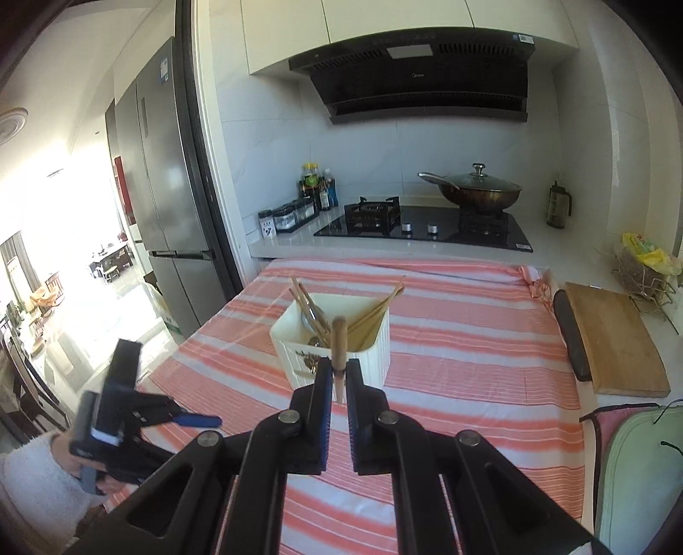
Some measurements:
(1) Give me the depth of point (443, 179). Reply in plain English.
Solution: 64.3 centimetres or so.
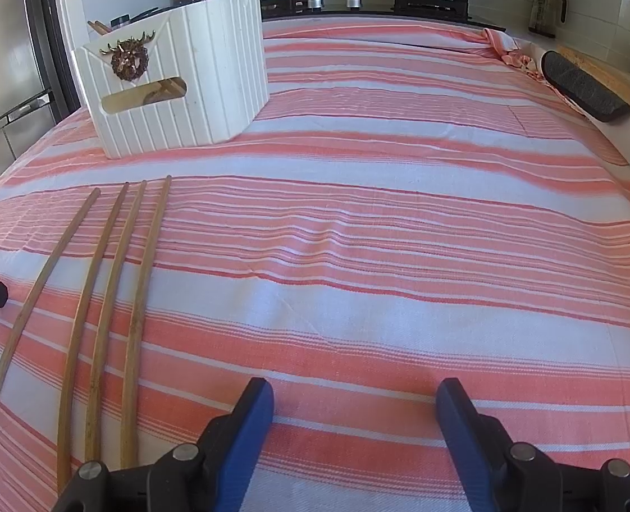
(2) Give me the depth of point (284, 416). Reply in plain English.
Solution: 11.4 centimetres or so.
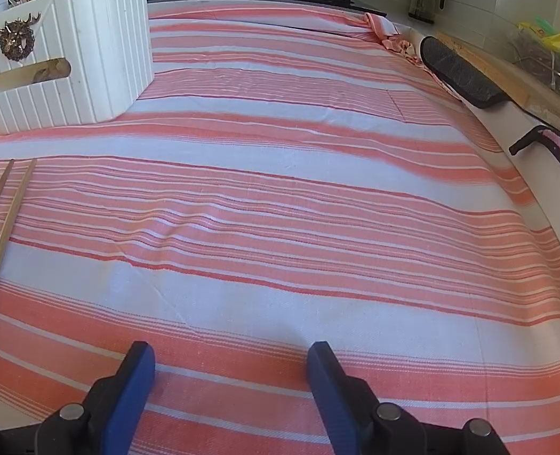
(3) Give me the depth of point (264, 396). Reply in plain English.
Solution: 10.8 centimetres or so.
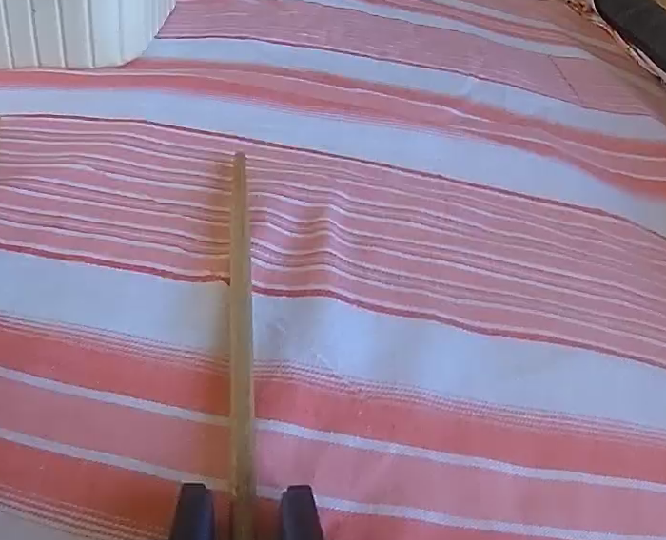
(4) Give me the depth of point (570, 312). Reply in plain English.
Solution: 18.9 centimetres or so.
